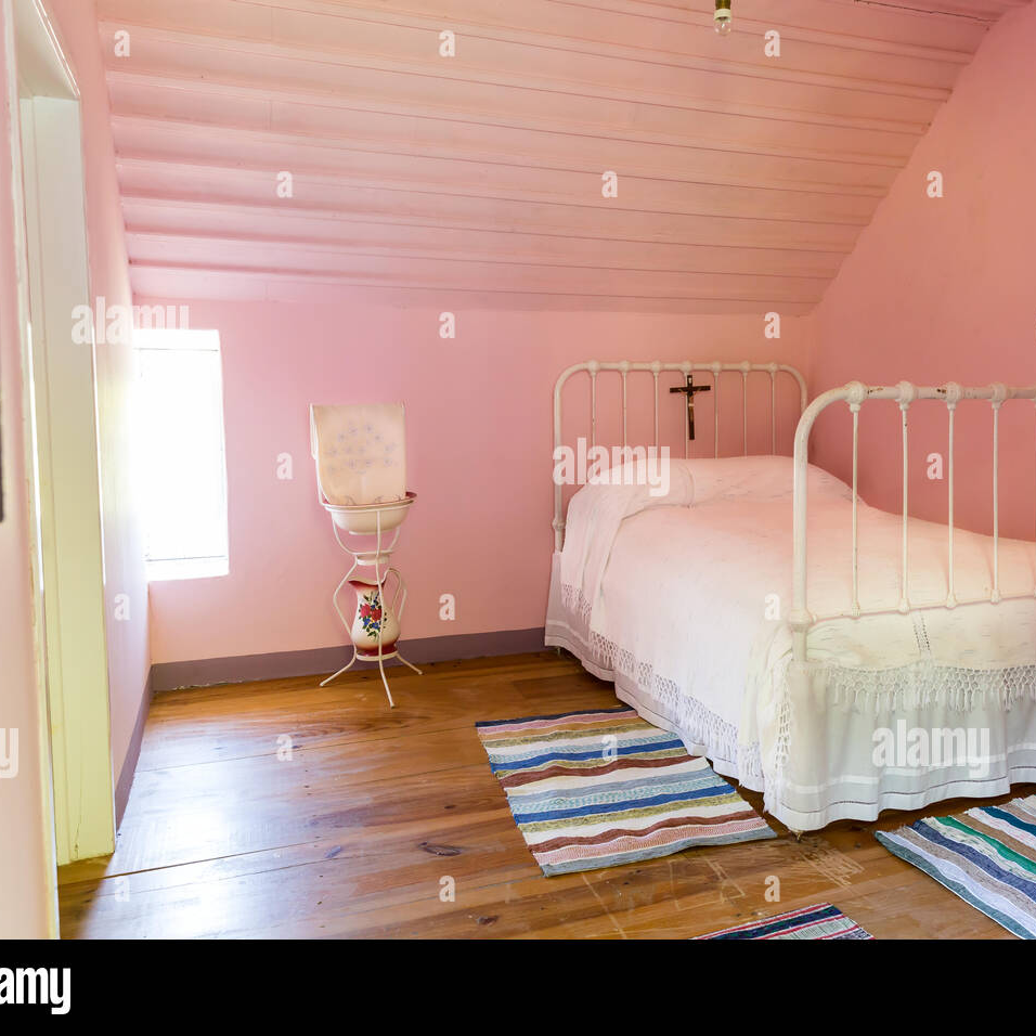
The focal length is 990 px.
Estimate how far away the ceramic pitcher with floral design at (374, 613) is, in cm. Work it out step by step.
Endpoints: (372, 581), (373, 656)
Actual span ≈ 28.3 cm
Span in the image = √((373 - 372)² + (656 - 581)²) = 75 px
Depth = focal length × actual span / span in the image = 990 × 28.3 / 75 = 373.6 cm
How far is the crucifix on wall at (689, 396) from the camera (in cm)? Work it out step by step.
Endpoints: (707, 383), (689, 440)
Actual span ≈ 26.8 cm
Span in the image = √((707 - 689)² + (440 - 383)²) = 60 px
Depth = focal length × actual span / span in the image = 990 × 26.8 / 60 = 442.2 cm
